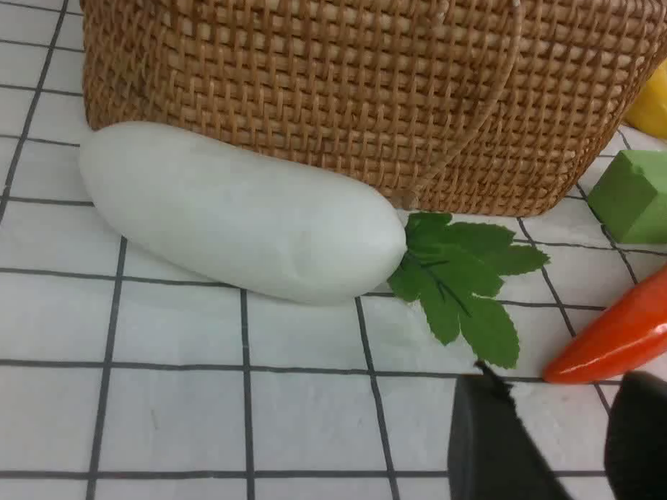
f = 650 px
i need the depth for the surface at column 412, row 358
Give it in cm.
27.3 cm.
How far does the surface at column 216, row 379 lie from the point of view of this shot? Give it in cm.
24.2 cm.
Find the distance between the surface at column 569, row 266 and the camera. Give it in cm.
33.7 cm.
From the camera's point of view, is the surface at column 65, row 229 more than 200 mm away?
Yes.
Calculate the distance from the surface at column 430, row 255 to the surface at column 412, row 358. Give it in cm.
4.8 cm.
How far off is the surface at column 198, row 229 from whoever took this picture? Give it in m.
0.251 m.
